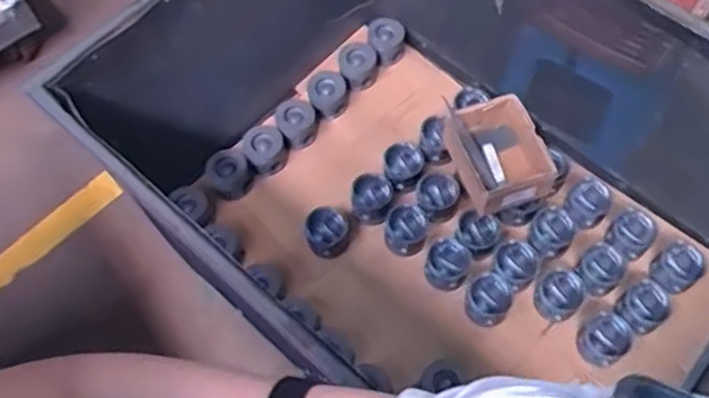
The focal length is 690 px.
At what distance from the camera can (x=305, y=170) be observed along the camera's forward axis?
4.808 ft

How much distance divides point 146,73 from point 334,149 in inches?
17.29

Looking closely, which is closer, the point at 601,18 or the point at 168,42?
the point at 168,42

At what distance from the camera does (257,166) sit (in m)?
1.430

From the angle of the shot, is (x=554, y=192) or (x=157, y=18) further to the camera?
(x=554, y=192)

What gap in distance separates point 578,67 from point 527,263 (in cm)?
42.3

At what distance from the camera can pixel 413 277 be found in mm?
1336

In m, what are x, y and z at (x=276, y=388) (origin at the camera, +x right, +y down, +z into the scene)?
(-0.044, 0.108, 0.394)

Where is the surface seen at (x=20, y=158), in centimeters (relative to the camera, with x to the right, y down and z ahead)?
(-87.9, -10.6, 181.7)

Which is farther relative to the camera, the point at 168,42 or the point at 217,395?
the point at 168,42

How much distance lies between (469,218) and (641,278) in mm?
349

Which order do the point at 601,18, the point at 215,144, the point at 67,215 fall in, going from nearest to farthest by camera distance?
1. the point at 601,18
2. the point at 215,144
3. the point at 67,215

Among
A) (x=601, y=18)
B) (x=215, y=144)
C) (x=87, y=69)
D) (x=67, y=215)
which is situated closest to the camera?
(x=87, y=69)

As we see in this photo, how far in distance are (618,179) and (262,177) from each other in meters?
0.768

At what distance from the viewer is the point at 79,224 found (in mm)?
1660

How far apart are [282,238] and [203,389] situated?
0.995 meters

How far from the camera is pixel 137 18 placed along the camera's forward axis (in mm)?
1098

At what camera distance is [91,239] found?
1.637 meters

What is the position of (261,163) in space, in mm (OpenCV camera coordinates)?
(-193, -74, 1433)

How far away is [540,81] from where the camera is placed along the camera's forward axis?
1444 mm

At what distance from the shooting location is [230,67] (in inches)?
53.67

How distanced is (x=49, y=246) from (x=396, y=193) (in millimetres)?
852

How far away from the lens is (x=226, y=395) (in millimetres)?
393
